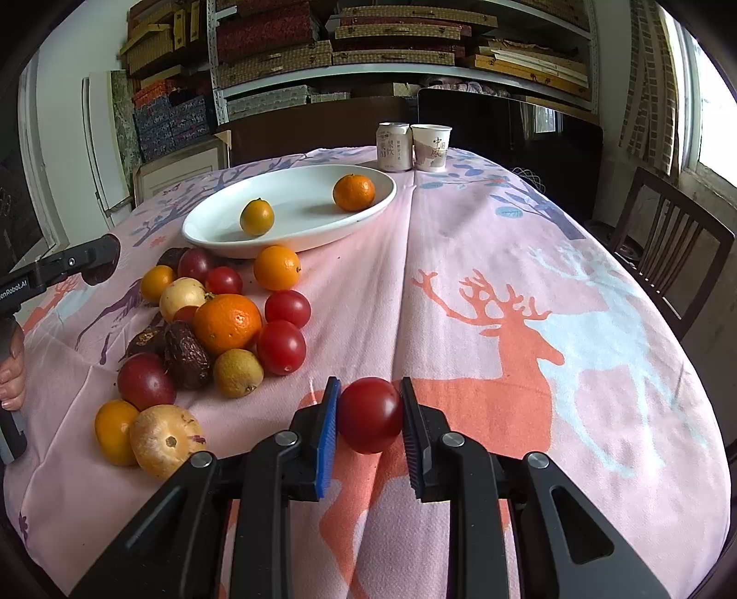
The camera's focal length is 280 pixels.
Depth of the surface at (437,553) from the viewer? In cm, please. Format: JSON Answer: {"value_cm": 8}
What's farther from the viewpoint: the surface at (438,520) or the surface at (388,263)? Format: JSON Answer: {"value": "surface at (388,263)"}
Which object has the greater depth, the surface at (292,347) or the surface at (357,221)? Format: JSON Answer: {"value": "surface at (357,221)"}
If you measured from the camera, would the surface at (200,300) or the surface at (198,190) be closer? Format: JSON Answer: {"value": "surface at (200,300)"}
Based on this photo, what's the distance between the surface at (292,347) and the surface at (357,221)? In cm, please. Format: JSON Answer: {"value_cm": 14}
